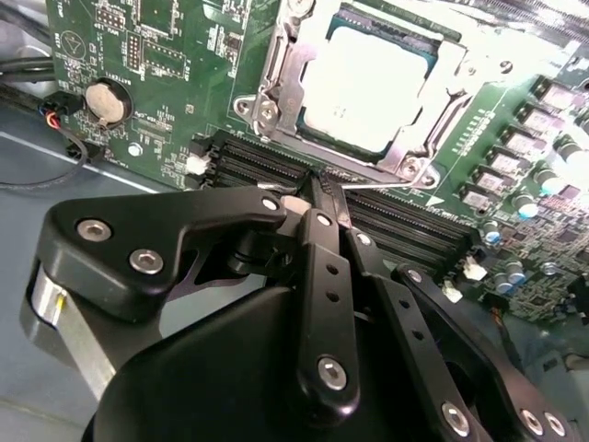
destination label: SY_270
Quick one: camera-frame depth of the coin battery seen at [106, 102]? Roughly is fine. About 18 cm.
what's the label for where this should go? SY_270
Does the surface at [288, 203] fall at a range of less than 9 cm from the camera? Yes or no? No.
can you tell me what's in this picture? a black robotic gripper reaches over a green computer motherboard with a processor socket, memory slots and a round coin battery.
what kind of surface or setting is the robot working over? it's working over a green circuit board with a grey surface next to it.
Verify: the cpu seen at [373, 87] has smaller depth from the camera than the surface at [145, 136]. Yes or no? Yes.
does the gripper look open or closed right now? it looks closed, with its fingertips brought together near the socket.
